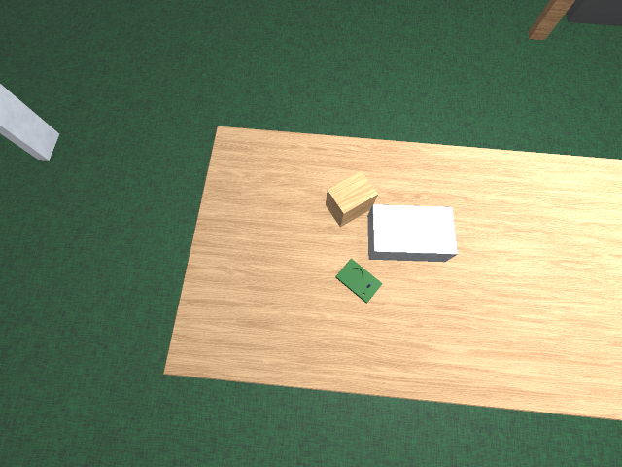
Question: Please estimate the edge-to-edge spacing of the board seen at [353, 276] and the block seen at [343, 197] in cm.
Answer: 7 centimetres.

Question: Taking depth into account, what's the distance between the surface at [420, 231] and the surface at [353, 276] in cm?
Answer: 16 centimetres.

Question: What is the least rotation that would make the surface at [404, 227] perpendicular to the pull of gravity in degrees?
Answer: 0 degrees.

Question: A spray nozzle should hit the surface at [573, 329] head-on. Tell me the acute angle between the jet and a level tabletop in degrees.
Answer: 90 degrees.

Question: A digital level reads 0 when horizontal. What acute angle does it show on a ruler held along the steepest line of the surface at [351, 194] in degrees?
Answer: 0 degrees.

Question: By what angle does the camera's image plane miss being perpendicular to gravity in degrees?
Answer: 19 degrees.

